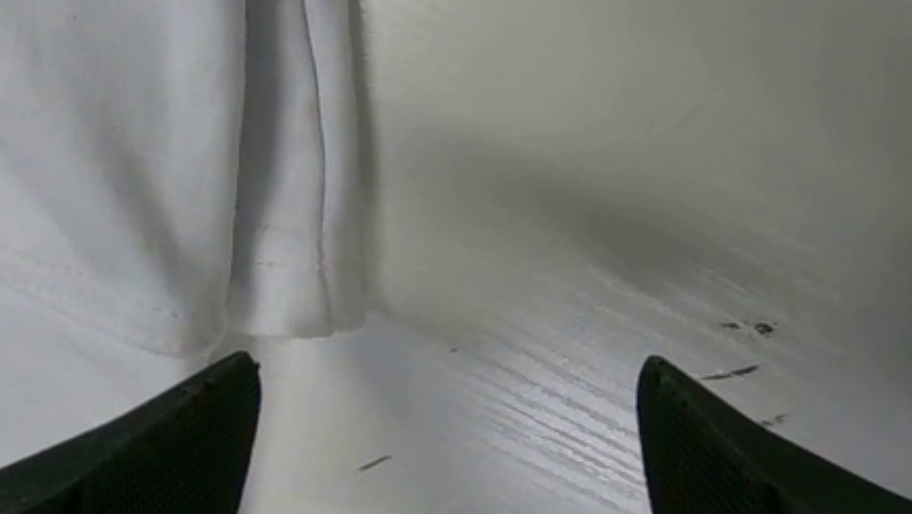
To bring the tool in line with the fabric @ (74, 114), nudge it left.
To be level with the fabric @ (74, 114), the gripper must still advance 4 centimetres.
